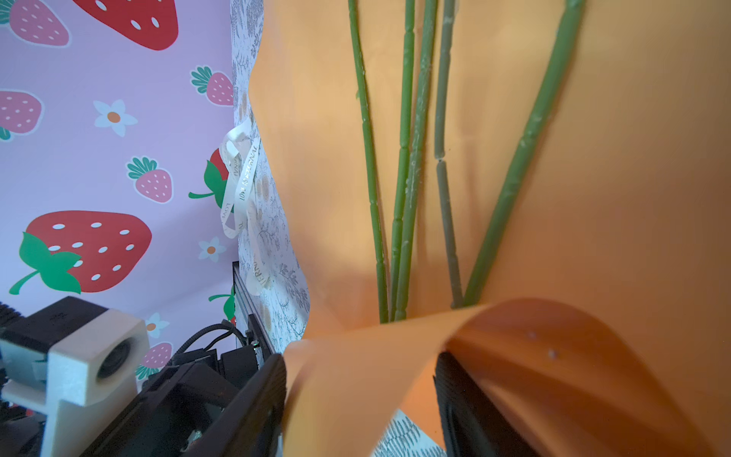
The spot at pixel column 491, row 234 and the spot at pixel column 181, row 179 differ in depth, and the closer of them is the spot at pixel column 491, row 234.
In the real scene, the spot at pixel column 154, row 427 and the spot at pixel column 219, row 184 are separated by 55.0cm, point to point.
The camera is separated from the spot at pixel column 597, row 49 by 7.3cm.
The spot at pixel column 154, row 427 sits 16.5cm from the camera.
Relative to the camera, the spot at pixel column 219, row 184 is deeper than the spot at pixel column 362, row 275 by 44.3cm.
